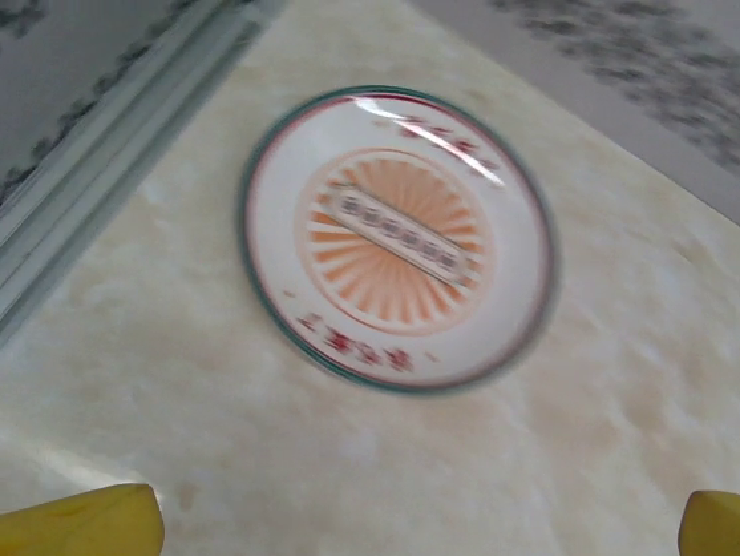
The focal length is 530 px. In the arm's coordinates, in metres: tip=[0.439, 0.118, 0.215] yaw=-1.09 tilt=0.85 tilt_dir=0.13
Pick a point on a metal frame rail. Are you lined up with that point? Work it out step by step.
Metal frame rail: pixel (106, 160)
Going straight down, the gripper lands at: (282, 504)
Gap right in the picture: about -0.115 m
Gap up in the picture: about 0.188 m
Picture right, in the arm's axes = (cos(yaw), sin(yaw)) = (cos(-1.09), sin(-1.09)) = (0.462, -0.887)
Picture up, in the arm's axes = (-sin(yaw), cos(yaw)) = (0.887, 0.462)
Move = gap right * picture right + gap up * picture up = -0.115 * (0.462, -0.887) + 0.188 * (0.887, 0.462) = (0.114, 0.189) m
Target = tip + move = (0.439, 0.118) + (0.114, 0.189) = (0.553, 0.307) m
Length of the move = sqrt(0.114^2 + 0.189^2) = 0.221 m
Lined up (within 0.02 m)? 0.221 >= 0.02, so no
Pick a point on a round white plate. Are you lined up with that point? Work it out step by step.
Round white plate: pixel (396, 237)
Going straight down, the gripper lands at: (282, 504)
Gap right in the picture: about 0.057 m
Gap up in the picture: about 0.162 m
Picture right, in the arm's axes = (cos(yaw), sin(yaw)) = (cos(-1.09), sin(-1.09)) = (0.462, -0.887)
Picture up, in the arm's axes = (-sin(yaw), cos(yaw)) = (0.887, 0.462)
Move = gap right * picture right + gap up * picture up = 0.057 * (0.462, -0.887) + 0.162 * (0.887, 0.462) = (0.170, 0.024) m
Target = tip + move = (0.439, 0.118) + (0.170, 0.024) = (0.609, 0.142) m
Length of the move = sqrt(0.170^2 + 0.024^2) = 0.172 m
Lined up (within 0.02 m)? 0.172 >= 0.02, so no
